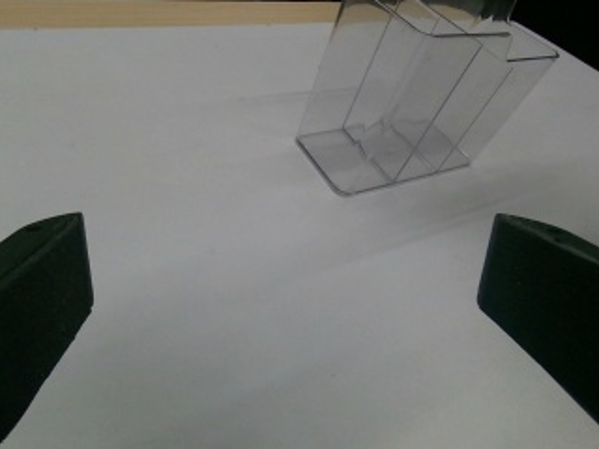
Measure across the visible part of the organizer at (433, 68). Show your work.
Physical size ≈ 13.0 cm
Edges: (311, 97), (523, 97)
Size in pixels = 523 - 311 = 212 px
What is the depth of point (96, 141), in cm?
23.3
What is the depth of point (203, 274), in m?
0.19
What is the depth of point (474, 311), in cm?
21.0
